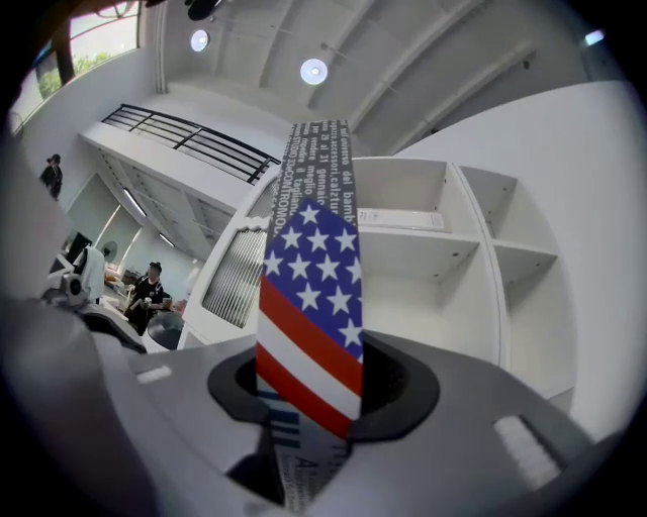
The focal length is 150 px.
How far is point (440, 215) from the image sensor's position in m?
0.289

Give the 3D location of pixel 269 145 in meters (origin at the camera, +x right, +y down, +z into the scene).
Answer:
(-1.024, -2.011, 2.369)

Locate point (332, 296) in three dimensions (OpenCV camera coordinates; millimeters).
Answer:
(3, 17, 63)

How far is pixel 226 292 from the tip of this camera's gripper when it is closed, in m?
0.319

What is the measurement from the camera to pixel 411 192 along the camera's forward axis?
0.508 m

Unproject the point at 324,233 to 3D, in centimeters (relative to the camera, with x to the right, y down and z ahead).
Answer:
(-0.1, -1.0, 7.2)

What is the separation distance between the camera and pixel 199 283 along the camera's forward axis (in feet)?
1.159

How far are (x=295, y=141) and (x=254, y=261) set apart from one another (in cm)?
31.2

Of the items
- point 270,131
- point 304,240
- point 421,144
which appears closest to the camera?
point 304,240

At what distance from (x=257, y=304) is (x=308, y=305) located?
263 millimetres

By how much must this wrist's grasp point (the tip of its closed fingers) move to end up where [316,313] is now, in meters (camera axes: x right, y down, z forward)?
(0.004, -0.029, -0.046)

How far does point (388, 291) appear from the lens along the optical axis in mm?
462

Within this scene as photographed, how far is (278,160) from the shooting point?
2383mm

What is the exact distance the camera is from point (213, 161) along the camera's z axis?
6.518 ft

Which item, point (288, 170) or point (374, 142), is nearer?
point (288, 170)

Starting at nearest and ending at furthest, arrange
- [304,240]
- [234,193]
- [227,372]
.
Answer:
[227,372]
[304,240]
[234,193]

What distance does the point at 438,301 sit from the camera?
15.81 inches

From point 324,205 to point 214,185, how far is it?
230.3cm

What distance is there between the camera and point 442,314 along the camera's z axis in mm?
370

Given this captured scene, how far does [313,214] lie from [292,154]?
51 millimetres

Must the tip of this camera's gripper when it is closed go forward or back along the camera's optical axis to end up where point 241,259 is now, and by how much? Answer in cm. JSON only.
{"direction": "forward", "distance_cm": 26.1}

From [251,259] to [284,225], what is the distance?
1.075 feet

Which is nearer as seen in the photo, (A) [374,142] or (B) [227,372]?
(B) [227,372]

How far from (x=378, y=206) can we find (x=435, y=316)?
0.465 meters

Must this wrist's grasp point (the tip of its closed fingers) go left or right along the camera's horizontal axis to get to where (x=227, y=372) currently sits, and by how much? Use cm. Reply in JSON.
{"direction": "left", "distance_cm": 2.9}

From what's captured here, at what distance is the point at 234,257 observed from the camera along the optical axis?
1.233ft

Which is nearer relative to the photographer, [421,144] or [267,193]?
[267,193]
